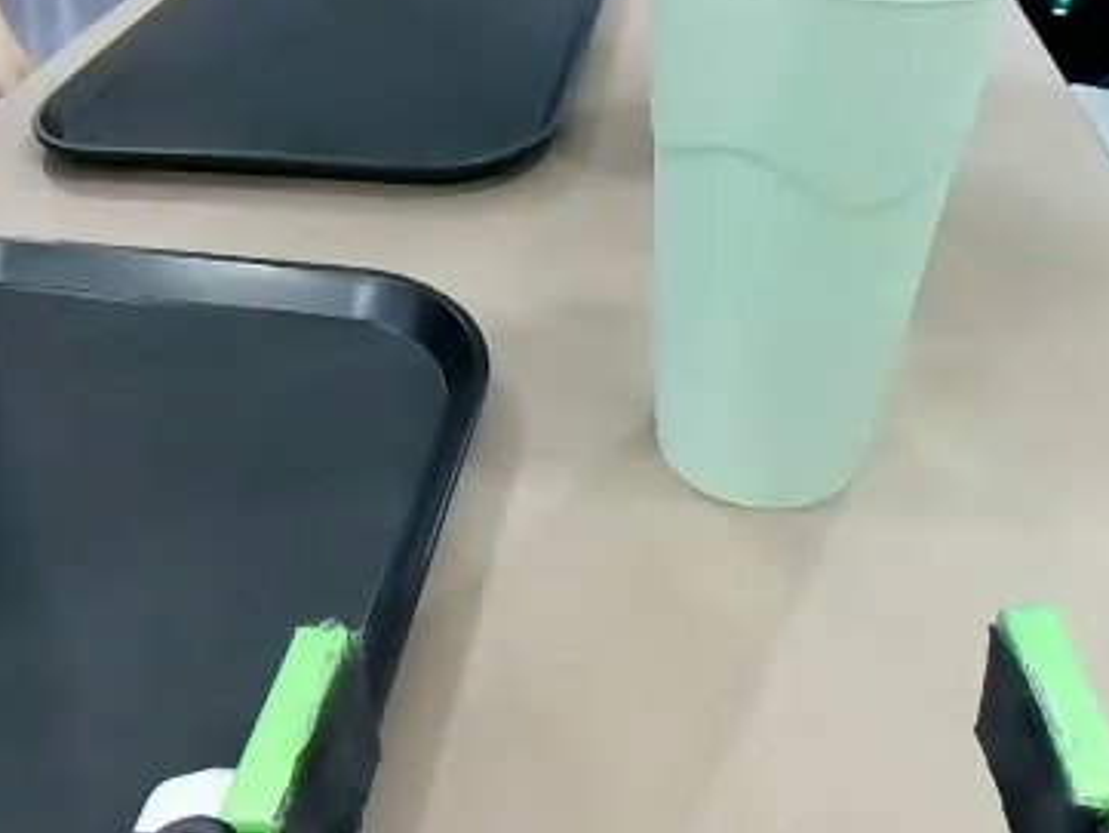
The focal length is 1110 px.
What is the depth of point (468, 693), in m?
0.261
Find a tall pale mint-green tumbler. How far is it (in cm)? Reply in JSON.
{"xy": [824, 29], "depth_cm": 22.5}
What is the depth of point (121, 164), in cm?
45.6
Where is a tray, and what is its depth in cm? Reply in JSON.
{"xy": [293, 66], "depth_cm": 54.7}
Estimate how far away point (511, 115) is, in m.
0.509
